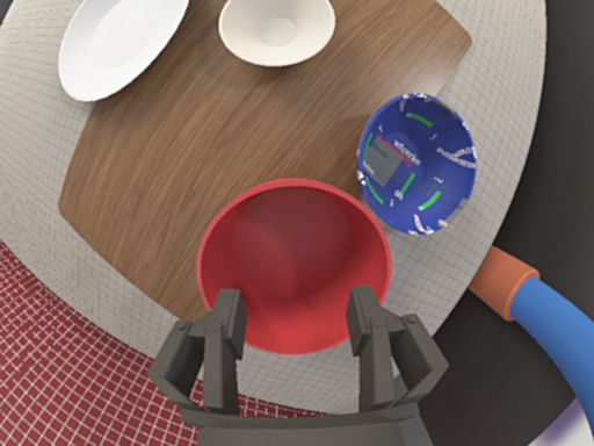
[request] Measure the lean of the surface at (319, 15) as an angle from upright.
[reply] 46°
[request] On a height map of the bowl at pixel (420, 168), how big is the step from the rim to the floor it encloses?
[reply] 4 centimeters
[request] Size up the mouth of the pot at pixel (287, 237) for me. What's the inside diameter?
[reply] 12 centimeters
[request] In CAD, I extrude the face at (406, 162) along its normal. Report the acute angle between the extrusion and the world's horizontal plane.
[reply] 90°
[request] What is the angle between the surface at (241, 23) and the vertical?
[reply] 47°
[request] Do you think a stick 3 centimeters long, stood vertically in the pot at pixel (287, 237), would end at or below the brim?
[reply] Yep
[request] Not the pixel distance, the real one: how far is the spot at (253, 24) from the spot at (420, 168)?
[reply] 20 centimeters
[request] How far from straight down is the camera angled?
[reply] 15°
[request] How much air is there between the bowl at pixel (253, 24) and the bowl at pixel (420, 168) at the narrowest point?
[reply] 6 centimeters
